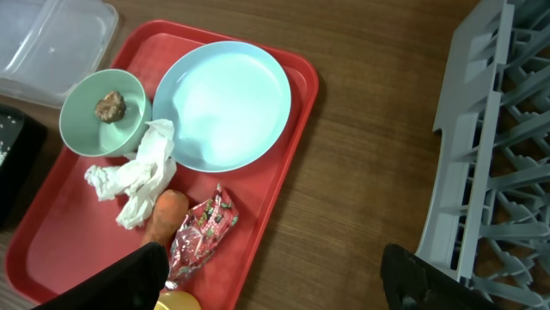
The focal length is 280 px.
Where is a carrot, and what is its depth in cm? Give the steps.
Location: (170, 209)
Edge pixels: (152, 215), (180, 226)
Apparent span = √((180 - 152)² + (226 - 215)²) = 30 px
Actual span ≈ 3.4 cm
Depth = focal length × actual span / apparent span = 280 × 3.4 / 30 = 31.7 cm
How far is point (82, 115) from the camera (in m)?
0.38
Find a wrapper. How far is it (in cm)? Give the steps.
Location: (210, 220)
Edge pixels: (180, 226), (213, 251)
Apparent span = √((213 - 180)² + (251 - 226)²) = 41 px
Actual span ≈ 4.8 cm
Depth = focal length × actual span / apparent span = 280 × 4.8 / 41 = 32.8 cm
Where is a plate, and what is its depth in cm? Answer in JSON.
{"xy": [224, 98], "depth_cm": 38.2}
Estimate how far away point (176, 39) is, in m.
0.42
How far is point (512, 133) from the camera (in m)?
0.29
